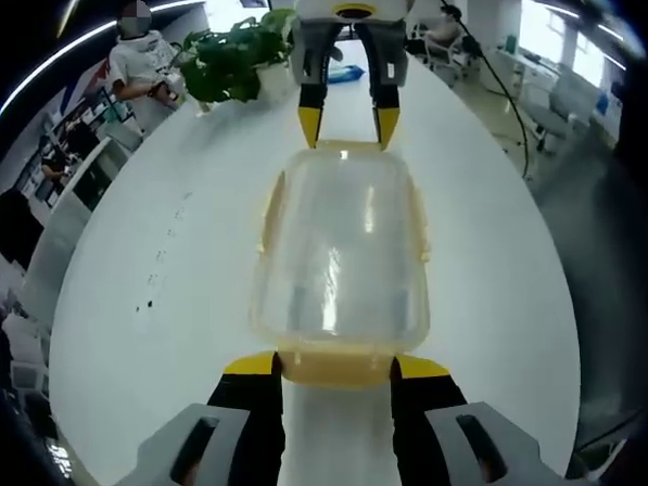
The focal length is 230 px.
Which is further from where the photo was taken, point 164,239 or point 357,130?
point 357,130

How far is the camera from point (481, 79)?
217.4 centimetres

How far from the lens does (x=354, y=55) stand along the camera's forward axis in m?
0.795

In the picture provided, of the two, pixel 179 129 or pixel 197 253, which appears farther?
pixel 179 129

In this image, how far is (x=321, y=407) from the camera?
0.171 m

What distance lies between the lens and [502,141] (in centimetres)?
148.6

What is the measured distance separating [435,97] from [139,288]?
76.5 cm

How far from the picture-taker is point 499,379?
0.488 ft

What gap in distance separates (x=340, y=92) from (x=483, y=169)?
1.372 feet

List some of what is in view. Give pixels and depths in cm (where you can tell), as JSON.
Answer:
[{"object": "person", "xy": [143, 67]}, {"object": "white table", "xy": [143, 311], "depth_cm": 25.5}, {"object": "green potted plant", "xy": [231, 58]}, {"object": "clear plastic container", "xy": [344, 246]}]

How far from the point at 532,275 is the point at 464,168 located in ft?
0.643

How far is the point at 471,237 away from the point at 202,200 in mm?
414

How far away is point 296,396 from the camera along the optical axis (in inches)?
7.07

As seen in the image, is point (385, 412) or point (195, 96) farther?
point (195, 96)

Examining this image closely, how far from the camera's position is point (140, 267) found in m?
0.302

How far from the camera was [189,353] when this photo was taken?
216 mm

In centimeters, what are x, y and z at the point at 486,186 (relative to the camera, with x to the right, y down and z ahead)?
(24.7, -8.8, 28.0)

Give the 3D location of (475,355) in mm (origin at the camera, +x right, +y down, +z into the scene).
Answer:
(148, 111, 170)
